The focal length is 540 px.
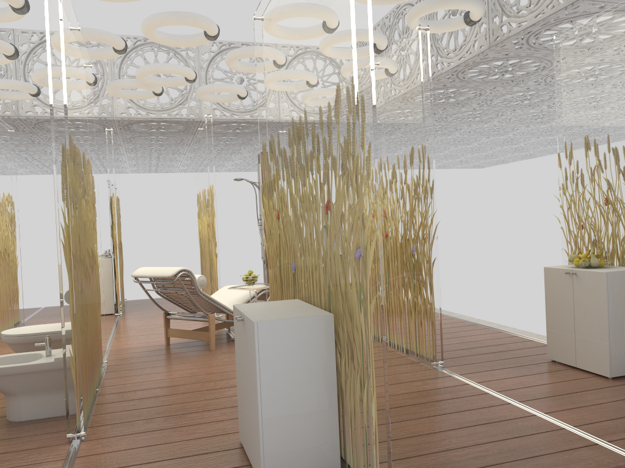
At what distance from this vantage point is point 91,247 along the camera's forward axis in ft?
12.8

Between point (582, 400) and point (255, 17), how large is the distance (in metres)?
3.23

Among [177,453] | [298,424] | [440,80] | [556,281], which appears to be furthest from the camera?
[440,80]

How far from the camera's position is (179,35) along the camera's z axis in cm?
542

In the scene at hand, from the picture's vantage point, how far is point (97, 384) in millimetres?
3832

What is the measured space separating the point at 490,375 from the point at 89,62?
3.98 meters

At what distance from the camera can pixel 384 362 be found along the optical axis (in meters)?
2.10

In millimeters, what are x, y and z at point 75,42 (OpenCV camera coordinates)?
(-1531, -1239, 3495)

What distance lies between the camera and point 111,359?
4.92 metres

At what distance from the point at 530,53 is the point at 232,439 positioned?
4.78 metres

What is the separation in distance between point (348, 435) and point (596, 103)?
3.23 metres

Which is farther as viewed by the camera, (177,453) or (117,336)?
(117,336)

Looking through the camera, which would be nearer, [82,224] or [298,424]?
[298,424]

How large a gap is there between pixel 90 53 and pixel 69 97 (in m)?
2.98

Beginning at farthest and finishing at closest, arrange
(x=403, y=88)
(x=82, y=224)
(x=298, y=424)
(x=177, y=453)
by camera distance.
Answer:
(x=403, y=88)
(x=82, y=224)
(x=177, y=453)
(x=298, y=424)

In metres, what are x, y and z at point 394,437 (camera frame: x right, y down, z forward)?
(0.43, 1.06, 2.82)

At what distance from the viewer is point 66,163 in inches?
119

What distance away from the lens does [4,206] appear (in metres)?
6.57

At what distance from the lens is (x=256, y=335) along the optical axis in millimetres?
2298

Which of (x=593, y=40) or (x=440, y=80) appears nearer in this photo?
(x=593, y=40)

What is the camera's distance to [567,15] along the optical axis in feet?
14.9

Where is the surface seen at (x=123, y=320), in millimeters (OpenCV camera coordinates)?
(-2474, 1139, 7089)

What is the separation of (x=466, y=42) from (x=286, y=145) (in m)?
3.58
